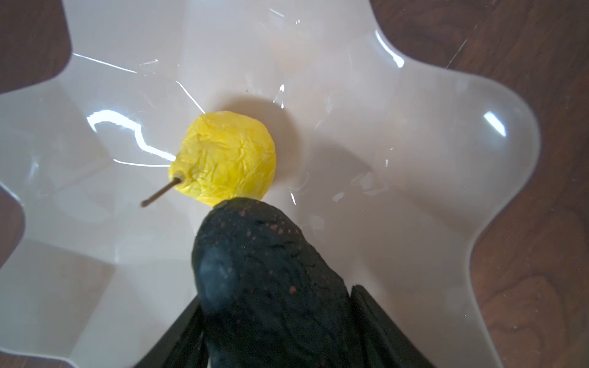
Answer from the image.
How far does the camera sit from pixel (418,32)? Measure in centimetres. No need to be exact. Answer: 13
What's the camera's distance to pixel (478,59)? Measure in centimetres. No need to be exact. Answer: 12
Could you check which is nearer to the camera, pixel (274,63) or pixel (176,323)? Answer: pixel (176,323)
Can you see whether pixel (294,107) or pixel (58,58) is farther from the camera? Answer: pixel (58,58)
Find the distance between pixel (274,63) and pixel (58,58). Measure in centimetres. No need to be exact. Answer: 19
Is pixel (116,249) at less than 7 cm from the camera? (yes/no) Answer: No
